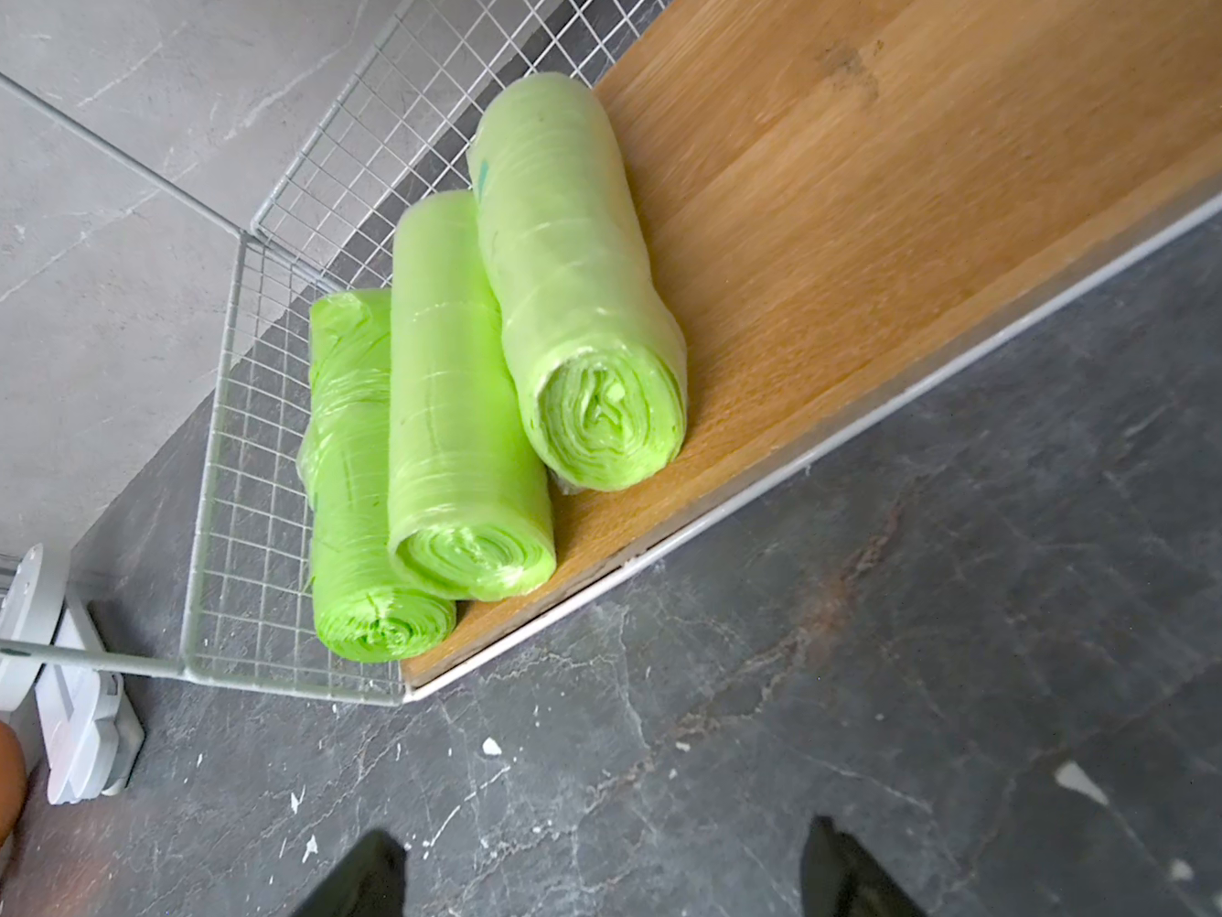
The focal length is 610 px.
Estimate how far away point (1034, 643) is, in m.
0.124
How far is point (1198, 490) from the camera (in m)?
0.115
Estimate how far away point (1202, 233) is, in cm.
12.5
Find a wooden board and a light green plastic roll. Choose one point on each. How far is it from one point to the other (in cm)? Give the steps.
Wooden board: pixel (905, 136), depth ~ 15.9 cm
Light green plastic roll: pixel (594, 339), depth ~ 14.4 cm
Difference across the image ~ 9.6 cm
Depth difference = 15.9 - 14.4 = 1.5 cm
Straight-line distance = sqrt(difference across the image**2 + depth difference**2) = sqrt(9.6**2 + 1.5**2) = 9.7 cm
